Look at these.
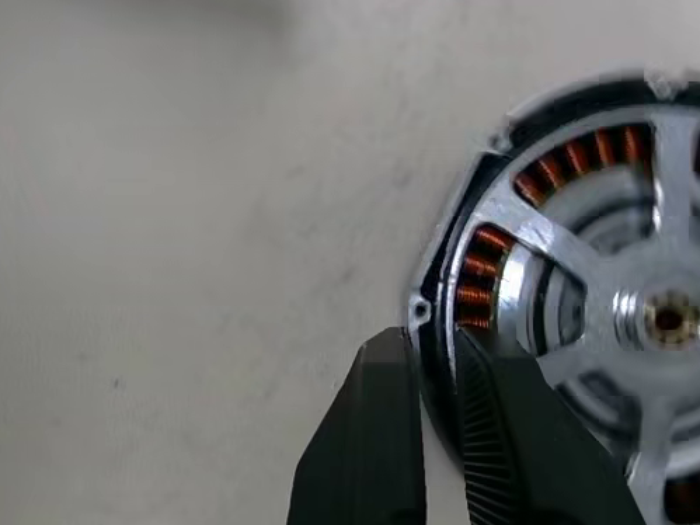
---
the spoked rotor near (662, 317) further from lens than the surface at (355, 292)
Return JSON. {"result": false}
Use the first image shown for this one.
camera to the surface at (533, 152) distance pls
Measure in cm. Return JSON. {"result_cm": 11.2}
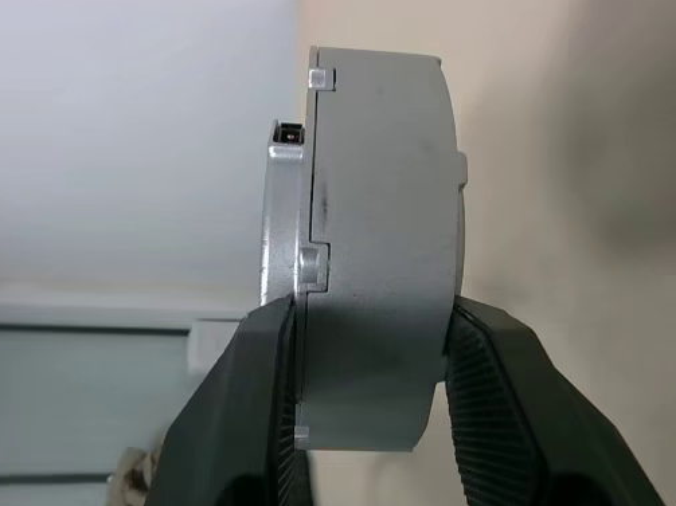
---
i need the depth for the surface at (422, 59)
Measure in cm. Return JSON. {"result_cm": 10.8}
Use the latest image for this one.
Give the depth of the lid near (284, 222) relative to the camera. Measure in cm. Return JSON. {"result_cm": 10.0}
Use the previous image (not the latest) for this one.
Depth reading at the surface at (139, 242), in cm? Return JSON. {"result_cm": 12.1}
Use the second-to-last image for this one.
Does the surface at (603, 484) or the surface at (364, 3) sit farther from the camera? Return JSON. {"result": "surface at (364, 3)"}
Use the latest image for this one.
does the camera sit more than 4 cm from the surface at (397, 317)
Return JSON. {"result": true}
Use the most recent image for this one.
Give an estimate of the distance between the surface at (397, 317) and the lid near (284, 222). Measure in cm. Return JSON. {"result_cm": 2.8}
